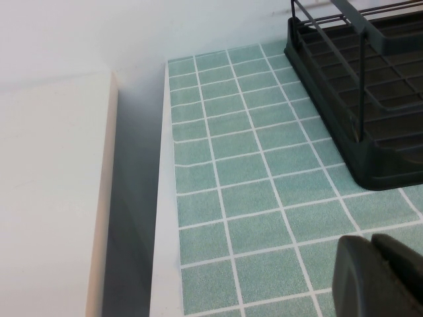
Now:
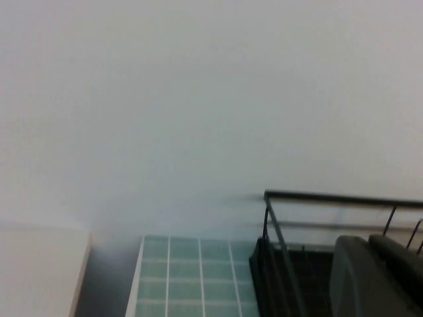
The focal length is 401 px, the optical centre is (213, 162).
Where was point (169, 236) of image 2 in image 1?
[193, 55]
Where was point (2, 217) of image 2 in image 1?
[18, 74]
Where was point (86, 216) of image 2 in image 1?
[100, 51]
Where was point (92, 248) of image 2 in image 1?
[118, 89]
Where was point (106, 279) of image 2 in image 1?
[144, 123]
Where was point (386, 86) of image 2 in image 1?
out of view
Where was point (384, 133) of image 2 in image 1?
out of view
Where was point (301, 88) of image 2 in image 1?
out of view
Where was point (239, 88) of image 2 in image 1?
out of view
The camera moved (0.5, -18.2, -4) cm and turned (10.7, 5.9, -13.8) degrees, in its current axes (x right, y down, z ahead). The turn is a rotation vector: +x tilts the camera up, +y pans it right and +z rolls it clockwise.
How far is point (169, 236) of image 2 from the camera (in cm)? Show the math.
Same point in image 1: (193, 55)
Lens distortion: small
With the camera's turn undone = (193, 55) rotated by (-10.7, -5.9, 13.8) degrees = (170, 125)
Parallax in y = 125 - 236 = -111 px
Pixels from centre = 125 - 162 = -37 px
Depth = (focal length × move down - pixels from centre × move ahead) / parallax = (401 × (-18.2) - (-37) × (-4)) / (-111) = (-7298.2 - 148) / (-111) = -7446.2 / (-111) = 67.1 cm
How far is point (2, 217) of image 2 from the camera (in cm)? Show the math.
Same point in image 1: (18, 74)
Lens distortion: small
With the camera's turn undone = (18, 74) rotated by (-10.7, -5.9, 13.8) degrees = (-9, 98)
Parallax in y = 98 - 217 = -119 px
Pixels from centre = 98 - 162 = -64 px
Depth = (focal length × move down - pixels from centre × move ahead) / parallax = (401 × (-18.2) - (-64) × (-4)) / (-119) = (-7298.2 - 256) / (-119) = -7554.2 / (-119) = 63.5 cm
